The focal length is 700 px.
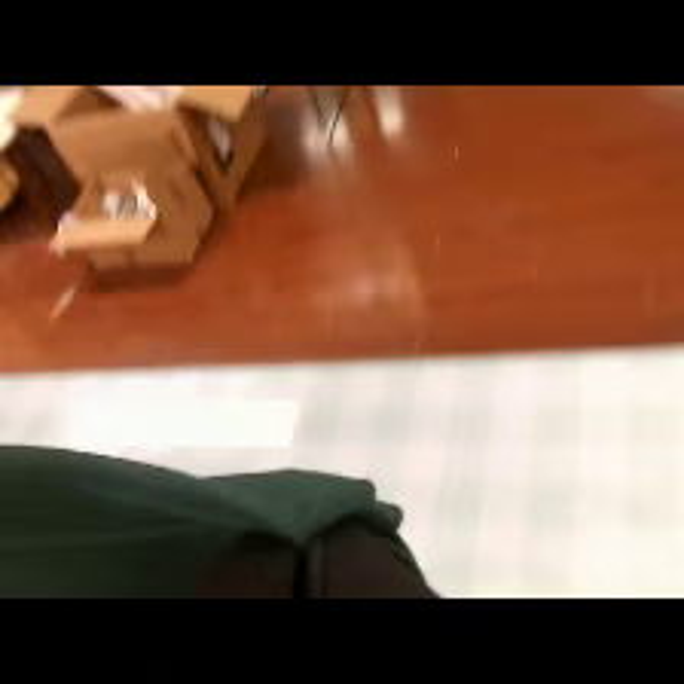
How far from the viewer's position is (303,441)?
0.706 meters

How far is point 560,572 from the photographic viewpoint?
54.9 cm

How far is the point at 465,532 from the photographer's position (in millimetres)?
594

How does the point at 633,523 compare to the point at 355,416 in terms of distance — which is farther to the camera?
the point at 355,416

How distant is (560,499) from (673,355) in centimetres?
17.1

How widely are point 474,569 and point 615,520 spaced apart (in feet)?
0.383

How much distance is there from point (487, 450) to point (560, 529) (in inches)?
3.79

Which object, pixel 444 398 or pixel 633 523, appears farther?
pixel 444 398

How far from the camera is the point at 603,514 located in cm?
56.3

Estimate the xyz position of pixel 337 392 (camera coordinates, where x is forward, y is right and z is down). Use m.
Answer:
(0.732, 0.043, 0.011)

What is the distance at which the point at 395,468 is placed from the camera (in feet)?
2.142

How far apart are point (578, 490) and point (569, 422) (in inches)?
2.60

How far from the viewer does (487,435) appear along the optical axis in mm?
642

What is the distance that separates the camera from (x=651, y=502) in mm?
556

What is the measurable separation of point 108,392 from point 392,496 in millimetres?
397

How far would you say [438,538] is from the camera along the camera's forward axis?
0.598 m

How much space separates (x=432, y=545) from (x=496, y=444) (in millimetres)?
111

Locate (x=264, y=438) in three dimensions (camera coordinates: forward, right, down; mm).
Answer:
(726, -34, 58)

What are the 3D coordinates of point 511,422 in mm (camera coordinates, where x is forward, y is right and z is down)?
(640, 196, 37)

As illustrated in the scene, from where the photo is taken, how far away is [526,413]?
2.101 feet
